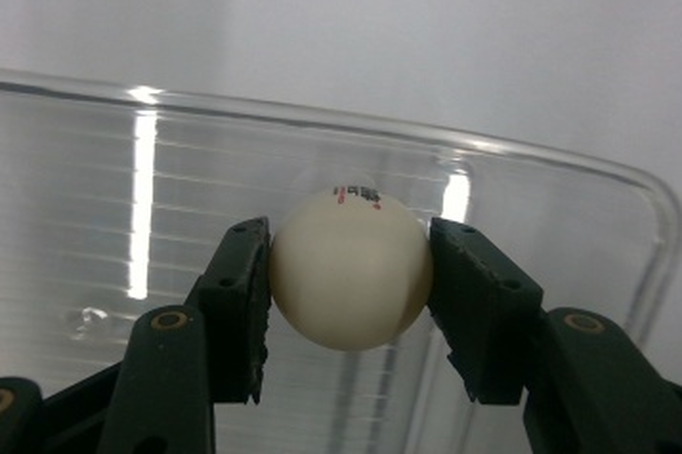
Prompt: Would a ruler show the white ball as wider than 2 cm? True or false?
Response: true

Prompt: What's the distance from my viewpoint to the white ball?
Response: About 7.4 cm.

